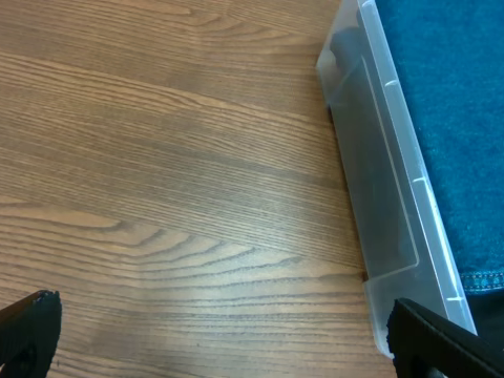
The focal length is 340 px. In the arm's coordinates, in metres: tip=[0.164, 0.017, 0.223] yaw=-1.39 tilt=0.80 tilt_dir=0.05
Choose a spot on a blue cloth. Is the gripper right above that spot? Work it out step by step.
Blue cloth: pixel (475, 47)
Going straight down, the gripper lands at: (185, 310)
Gap right in the picture ≈ 0.237 m
Gap up in the picture ≈ 0.220 m
Picture right, in the arm's axes = (cos(yaw), sin(yaw)) = (cos(-1.39), sin(-1.39)) = (0.180, -0.984)
Picture up, in the arm's axes = (-sin(yaw), cos(yaw)) = (0.984, 0.180)
Move = gap right × picture right + gap up × picture up = 0.237 × (0.180, -0.984) + 0.220 × (0.984, 0.180) = (0.259, -0.194) m
Goal = tip + move = (0.164, 0.017) + (0.259, -0.194) = (0.423, -0.177) m
Distance to move = √(0.259² + (-0.194)²) = 0.324 m
Lined up (within 0.02 m)? 0.324 ≥ 0.02, so no
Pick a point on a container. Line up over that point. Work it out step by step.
Container: pixel (412, 269)
Going straight down, the gripper lands at: (185, 310)
Gap right in the picture ≈ 0.164 m
Gap up in the picture ≈ 0.030 m
Picture right, in the arm's axes = (cos(yaw), sin(yaw)) = (cos(-1.39), sin(-1.39)) = (0.180, -0.984)
Picture up, in the arm's axes = (-sin(yaw), cos(yaw)) = (0.984, 0.180)
Move = gap right × picture right + gap up × picture up = 0.164 × (0.180, -0.984) + 0.030 × (0.984, 0.180) = (0.059, -0.156) m
Goal = tip + move = (0.164, 0.017) + (0.059, -0.156) = (0.223, -0.139) m
Distance to move = √(0.059² + (-0.156)²) = 0.167 m
Lined up before the move (within 0.02 m)? 0.167 ≥ 0.02, so no
